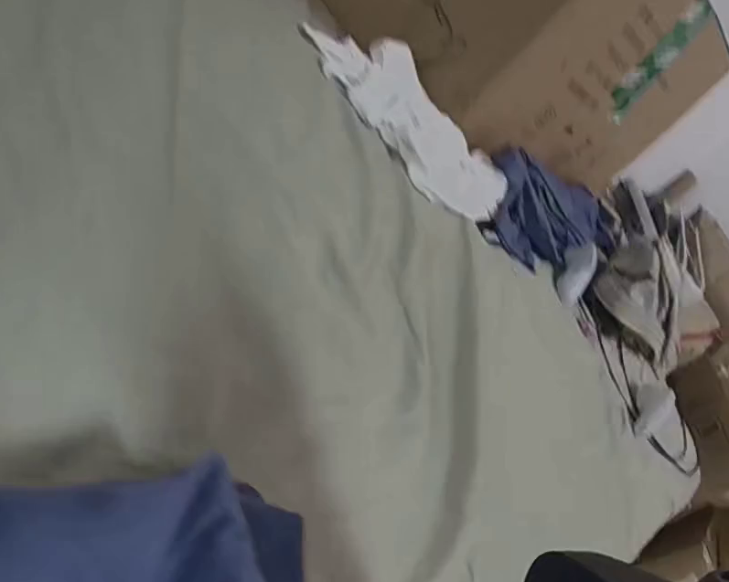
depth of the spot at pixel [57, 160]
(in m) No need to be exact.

~0.32m.

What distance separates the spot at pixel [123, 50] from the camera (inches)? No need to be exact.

~17in.

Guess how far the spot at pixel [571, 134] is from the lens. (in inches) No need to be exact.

~33in.

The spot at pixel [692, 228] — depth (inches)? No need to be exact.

~50in.

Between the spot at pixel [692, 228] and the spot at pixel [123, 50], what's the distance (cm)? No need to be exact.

~140cm.

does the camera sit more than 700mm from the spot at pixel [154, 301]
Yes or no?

No.

